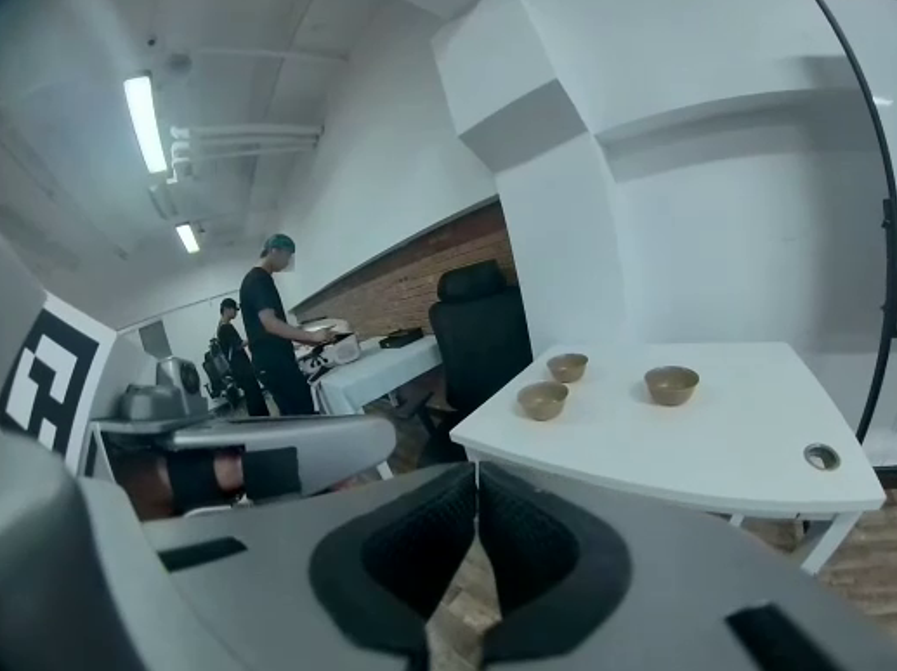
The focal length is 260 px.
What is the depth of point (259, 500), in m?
0.07
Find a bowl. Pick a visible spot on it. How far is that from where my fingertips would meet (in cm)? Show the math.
Where the fingertips would meet: pixel (458, 458), depth ~ 10.7 cm
Bowl: pixel (543, 404), depth ~ 53.5 cm
Ahead = object depth - fingertip depth = 53.5 - 10.7 = 42.8 cm
Right of the fingertips ~ 15.3 cm
Down from the fingertips ~ 9.4 cm
Straight-line distance = sqrt(ahead**2 + right**2 + down**2) = sqrt(42.8**2 + 15.3**2 + 9.4**2) = 46.4 cm
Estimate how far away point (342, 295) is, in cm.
270.6
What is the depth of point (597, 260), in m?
0.82
